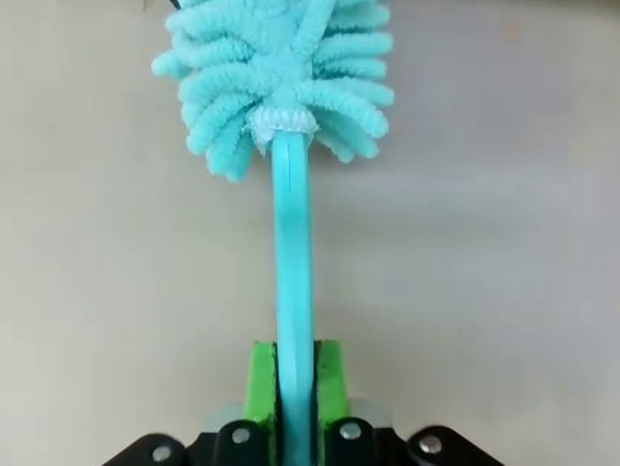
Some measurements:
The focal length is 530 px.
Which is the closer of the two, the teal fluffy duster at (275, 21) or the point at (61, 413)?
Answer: The teal fluffy duster at (275, 21)
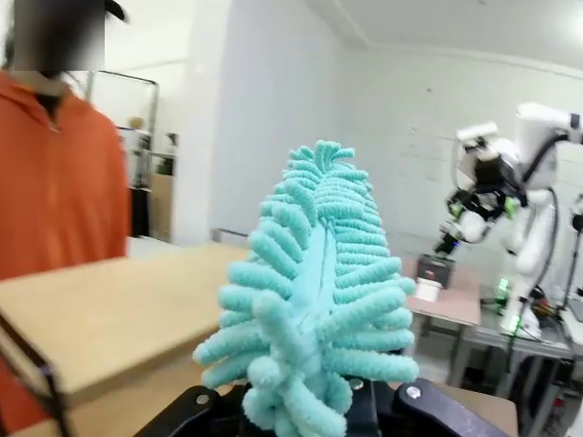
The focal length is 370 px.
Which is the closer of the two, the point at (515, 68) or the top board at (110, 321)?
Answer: The top board at (110, 321)
